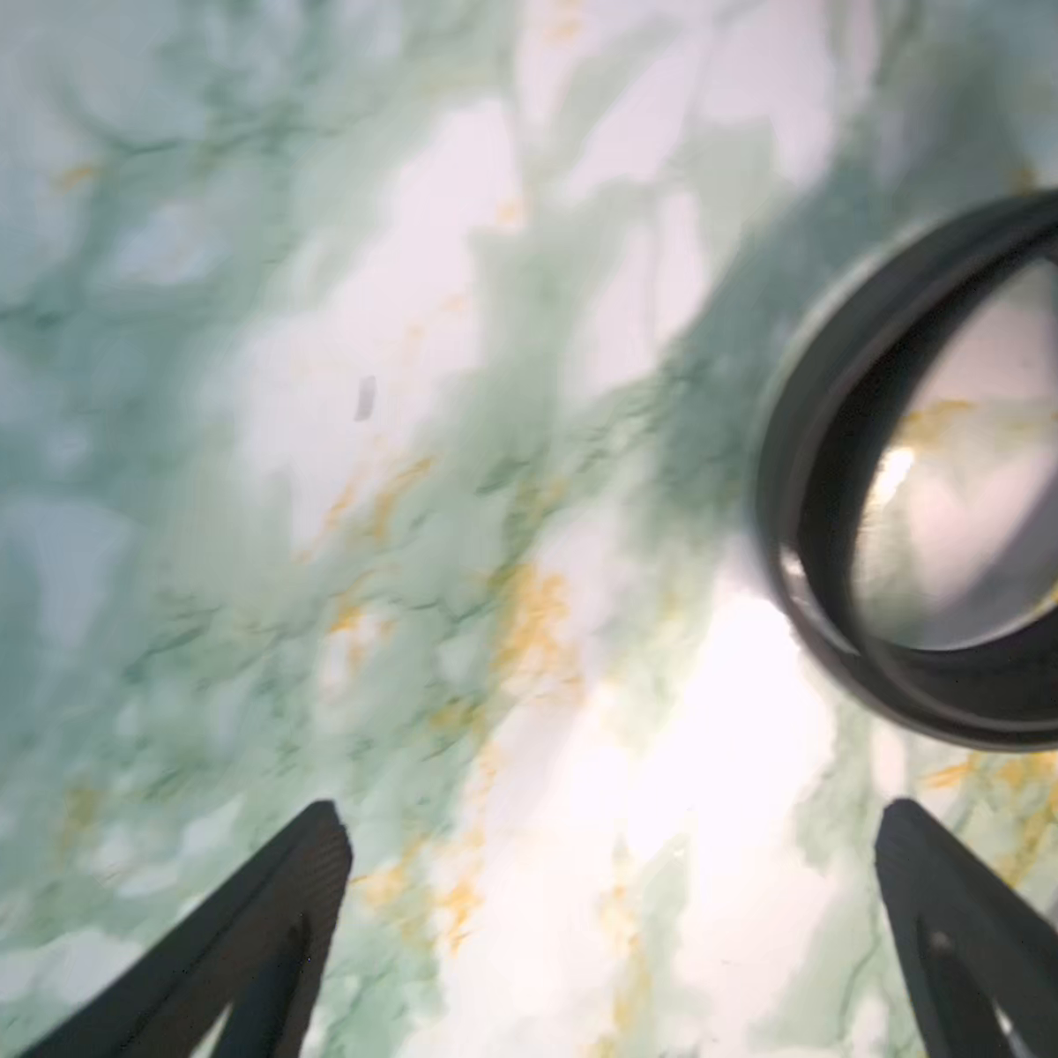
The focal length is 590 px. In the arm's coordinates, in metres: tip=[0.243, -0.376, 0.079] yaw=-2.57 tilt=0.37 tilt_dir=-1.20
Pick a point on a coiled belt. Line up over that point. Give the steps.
Coiled belt: at (1053, 705)
Spot straight below the gripper: (580, 670)
Gap right in the picture ≈ 0.116 m
Gap up in the picture ≈ -0.004 m
Picture right, in the arm's axes = (cos(yaw), sin(yaw)) = (cos(-2.57), sin(-2.57)) = (-0.841, -0.541)
Picture up, in the arm's axes = (-sin(yaw), cos(yaw)) = (0.541, -0.841)
Move = gap right × picture right + gap up × picture up = 0.116 × (-0.841, -0.541) + (-0.004) × (0.541, -0.841) = (-0.100, -0.059) m
Goal = tip + move = (0.243, -0.376) + (-0.100, -0.059) = (0.143, -0.435) m
Distance to move = √((-0.100)² + (-0.059)²) = 0.116 m
Lined up before moving (within 0.02 m)? 0.116 ≥ 0.02, so no
